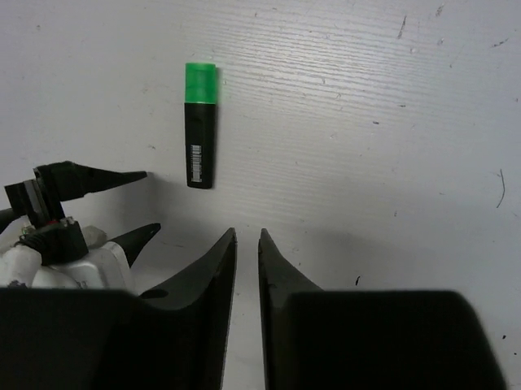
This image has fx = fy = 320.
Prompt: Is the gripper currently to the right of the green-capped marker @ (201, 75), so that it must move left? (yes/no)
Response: yes

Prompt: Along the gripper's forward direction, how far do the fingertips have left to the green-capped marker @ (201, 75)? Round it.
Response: Around 0.16 m forward.

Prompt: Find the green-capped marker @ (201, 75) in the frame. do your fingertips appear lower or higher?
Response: In the frame, the fingertips appear lower than the green-capped marker @ (201, 75).

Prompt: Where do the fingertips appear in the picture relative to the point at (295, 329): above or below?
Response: In the picture, the fingertips are above the point at (295, 329).

